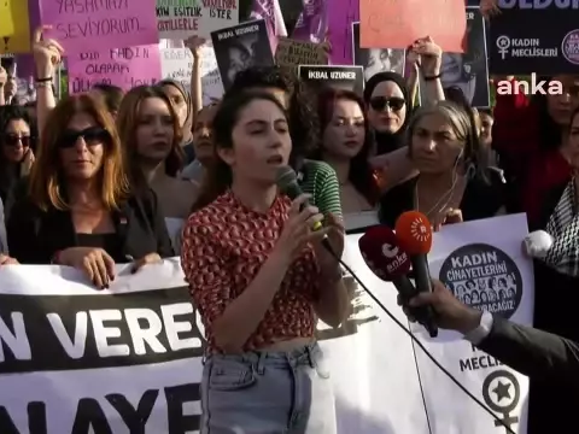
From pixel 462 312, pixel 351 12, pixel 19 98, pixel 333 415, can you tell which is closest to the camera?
pixel 462 312

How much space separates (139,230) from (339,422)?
3.43ft

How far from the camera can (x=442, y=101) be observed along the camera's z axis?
4.95 metres

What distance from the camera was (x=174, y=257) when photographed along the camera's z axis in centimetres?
460

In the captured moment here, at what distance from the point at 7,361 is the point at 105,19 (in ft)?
8.86

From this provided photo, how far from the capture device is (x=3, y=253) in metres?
4.29

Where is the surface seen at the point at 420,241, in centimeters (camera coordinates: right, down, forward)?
(30, 6, 282)

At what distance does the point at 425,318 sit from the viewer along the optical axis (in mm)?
2824

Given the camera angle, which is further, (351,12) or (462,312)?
(351,12)

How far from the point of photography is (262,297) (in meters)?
3.06

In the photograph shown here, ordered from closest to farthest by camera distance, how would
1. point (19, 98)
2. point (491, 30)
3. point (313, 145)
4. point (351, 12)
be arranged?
point (313, 145), point (491, 30), point (351, 12), point (19, 98)

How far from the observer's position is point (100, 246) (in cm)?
440

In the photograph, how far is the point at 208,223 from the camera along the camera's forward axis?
3232mm

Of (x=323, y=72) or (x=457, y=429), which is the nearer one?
(x=457, y=429)

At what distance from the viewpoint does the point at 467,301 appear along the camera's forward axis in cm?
470

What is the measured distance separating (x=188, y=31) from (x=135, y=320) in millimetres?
3406

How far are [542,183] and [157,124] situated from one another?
168 centimetres

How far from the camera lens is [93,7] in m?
6.36

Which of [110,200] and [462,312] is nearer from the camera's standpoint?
[462,312]

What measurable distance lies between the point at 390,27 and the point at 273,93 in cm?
309

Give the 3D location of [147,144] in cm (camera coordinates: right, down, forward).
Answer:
(-62, -32, 529)

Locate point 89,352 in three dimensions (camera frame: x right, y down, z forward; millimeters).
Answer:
(-713, 485, 4337)

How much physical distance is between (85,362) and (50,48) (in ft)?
7.03
